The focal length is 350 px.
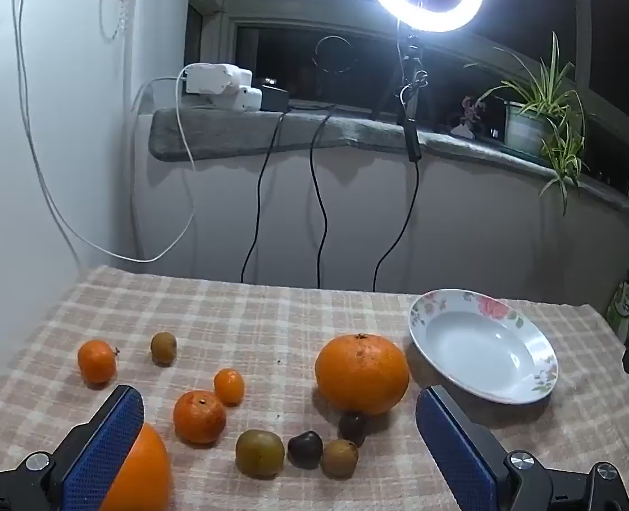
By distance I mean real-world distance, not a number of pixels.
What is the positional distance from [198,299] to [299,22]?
1.10 metres

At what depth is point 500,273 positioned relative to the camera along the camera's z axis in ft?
2.10

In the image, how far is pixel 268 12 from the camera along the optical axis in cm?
99.2

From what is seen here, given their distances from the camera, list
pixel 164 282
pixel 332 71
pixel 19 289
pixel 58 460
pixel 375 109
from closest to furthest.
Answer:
pixel 58 460
pixel 19 289
pixel 164 282
pixel 375 109
pixel 332 71

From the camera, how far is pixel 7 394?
0.623ft

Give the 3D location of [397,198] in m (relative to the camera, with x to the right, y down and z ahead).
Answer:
(0.139, -0.096, 0.563)

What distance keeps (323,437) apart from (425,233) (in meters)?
0.45

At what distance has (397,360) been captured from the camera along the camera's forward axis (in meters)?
0.24

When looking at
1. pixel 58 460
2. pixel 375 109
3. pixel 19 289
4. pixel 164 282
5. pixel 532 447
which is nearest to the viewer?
pixel 58 460

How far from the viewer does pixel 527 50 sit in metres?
1.07

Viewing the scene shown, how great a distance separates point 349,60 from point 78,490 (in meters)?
1.36

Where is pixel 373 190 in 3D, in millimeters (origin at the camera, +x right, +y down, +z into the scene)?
(98, -107, 555)

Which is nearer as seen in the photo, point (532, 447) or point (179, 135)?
point (532, 447)

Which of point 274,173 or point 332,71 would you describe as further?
point 332,71

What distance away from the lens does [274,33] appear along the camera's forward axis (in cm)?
107.4

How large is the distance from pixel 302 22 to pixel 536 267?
1054 millimetres

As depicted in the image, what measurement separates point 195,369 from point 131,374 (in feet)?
0.19

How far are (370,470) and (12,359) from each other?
1.104 feet

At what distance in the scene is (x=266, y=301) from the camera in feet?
1.24

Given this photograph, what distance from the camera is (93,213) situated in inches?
15.93

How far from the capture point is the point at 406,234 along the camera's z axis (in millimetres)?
594

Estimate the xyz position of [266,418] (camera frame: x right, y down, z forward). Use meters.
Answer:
(-0.035, 0.123, 0.240)

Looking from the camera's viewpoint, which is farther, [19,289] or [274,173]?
[274,173]
